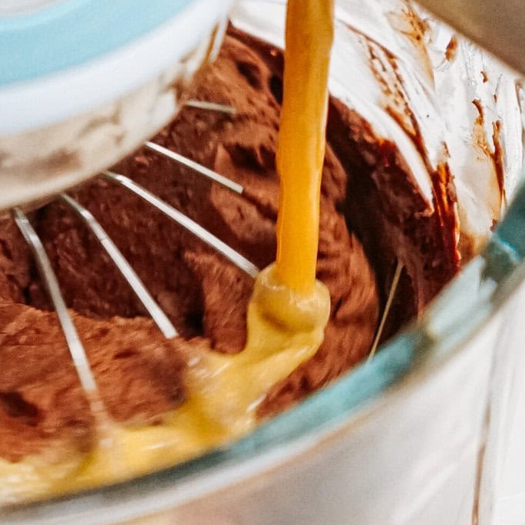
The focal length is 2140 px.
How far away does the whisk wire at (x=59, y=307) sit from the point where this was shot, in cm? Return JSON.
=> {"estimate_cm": 52.3}
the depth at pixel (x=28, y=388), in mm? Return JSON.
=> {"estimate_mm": 513}
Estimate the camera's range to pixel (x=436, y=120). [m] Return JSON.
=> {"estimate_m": 0.548}
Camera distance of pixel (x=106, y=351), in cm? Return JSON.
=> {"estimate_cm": 52.0}
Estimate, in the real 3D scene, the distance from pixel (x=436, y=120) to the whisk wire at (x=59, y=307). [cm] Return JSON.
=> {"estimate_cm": 10.6}
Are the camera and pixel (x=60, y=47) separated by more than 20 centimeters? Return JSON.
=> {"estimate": true}
